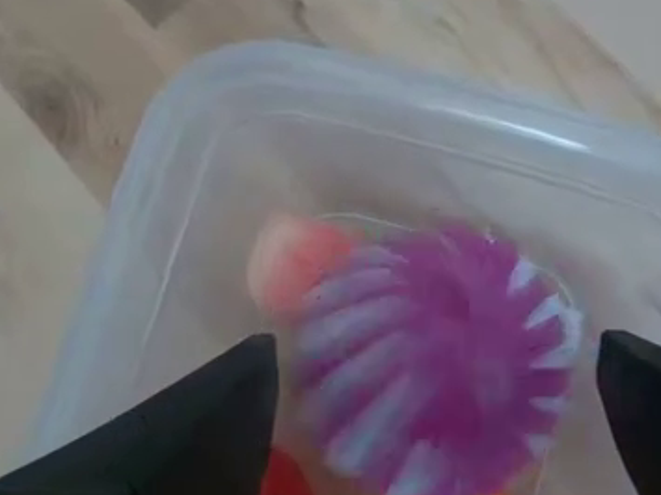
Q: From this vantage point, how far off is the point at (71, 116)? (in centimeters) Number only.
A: 18.1
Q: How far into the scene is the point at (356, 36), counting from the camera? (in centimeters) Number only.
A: 17.1
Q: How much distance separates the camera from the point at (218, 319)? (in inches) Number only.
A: 6.5
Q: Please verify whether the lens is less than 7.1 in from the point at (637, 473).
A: Yes
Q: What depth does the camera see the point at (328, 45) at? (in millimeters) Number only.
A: 171
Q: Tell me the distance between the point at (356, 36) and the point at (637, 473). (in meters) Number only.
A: 0.131
